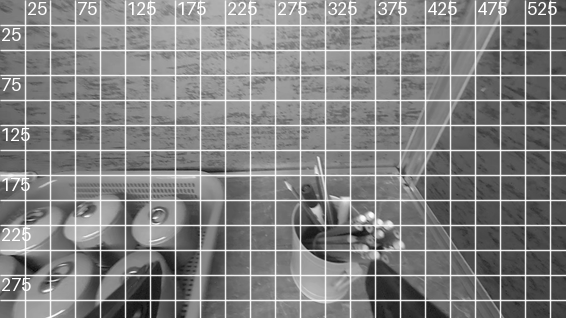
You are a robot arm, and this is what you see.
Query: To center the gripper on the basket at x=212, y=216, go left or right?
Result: left
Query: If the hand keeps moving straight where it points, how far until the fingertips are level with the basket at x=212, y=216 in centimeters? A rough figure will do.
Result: 18 cm
